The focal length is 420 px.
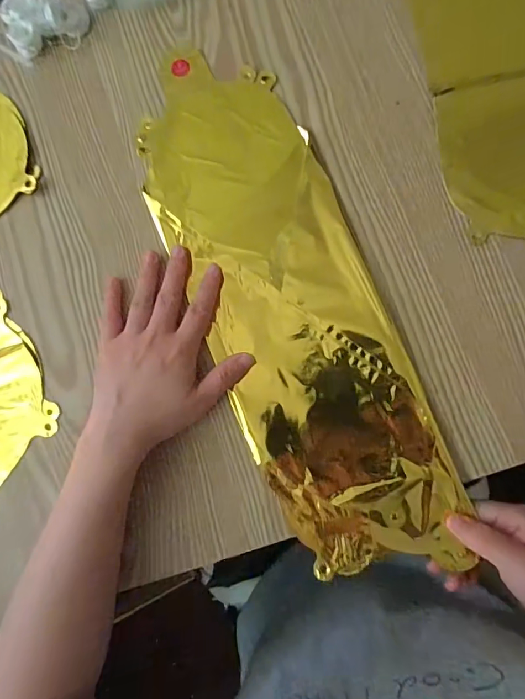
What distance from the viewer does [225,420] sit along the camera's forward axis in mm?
328

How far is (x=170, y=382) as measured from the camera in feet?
0.995

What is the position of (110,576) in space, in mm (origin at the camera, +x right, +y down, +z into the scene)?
(-108, 161, 300)

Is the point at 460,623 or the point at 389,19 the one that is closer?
the point at 460,623

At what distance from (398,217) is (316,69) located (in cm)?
14.2

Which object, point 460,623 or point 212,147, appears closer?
point 460,623

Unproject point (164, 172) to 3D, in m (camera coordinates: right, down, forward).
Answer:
(-0.080, -0.144, 0.345)

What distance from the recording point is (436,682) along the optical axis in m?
0.244

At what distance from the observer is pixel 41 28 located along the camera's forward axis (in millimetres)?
350

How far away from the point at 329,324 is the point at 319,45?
0.231 meters

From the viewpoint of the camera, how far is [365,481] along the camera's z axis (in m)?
0.313

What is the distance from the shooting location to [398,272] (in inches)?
12.86

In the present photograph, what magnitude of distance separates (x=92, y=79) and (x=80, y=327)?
0.210 metres

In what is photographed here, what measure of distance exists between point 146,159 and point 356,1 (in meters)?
0.212

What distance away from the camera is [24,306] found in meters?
0.348

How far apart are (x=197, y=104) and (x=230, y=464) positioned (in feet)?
0.962

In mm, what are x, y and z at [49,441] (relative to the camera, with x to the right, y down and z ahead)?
(-171, 74, 339)

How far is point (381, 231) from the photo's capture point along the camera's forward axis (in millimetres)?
330

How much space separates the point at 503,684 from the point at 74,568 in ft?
0.866

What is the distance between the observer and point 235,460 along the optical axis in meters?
0.326
